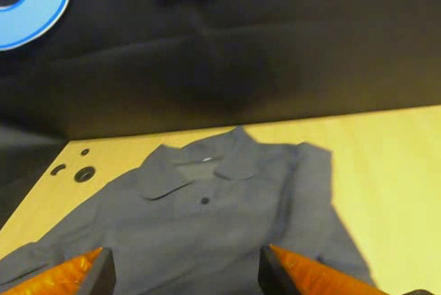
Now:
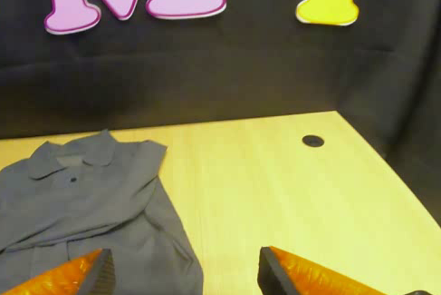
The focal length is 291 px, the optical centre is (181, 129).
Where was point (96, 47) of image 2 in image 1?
[233, 15]
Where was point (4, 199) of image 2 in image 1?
[110, 228]
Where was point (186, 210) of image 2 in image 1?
[372, 250]
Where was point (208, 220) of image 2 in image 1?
[400, 264]
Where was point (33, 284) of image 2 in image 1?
on the gripper
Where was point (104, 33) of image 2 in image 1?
out of view
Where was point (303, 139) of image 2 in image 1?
out of view
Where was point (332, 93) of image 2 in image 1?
out of view
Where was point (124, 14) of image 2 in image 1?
out of view
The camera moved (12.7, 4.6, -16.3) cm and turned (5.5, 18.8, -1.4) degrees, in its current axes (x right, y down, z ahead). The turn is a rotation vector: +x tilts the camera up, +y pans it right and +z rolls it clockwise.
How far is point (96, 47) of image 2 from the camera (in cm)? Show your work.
In image 1: (233, 15)
Lens distortion: too large to triangulate
Depth ≈ 55.8 cm
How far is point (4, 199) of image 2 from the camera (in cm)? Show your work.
In image 1: (110, 228)
Lens distortion: too large to triangulate
Depth ≈ 49.8 cm
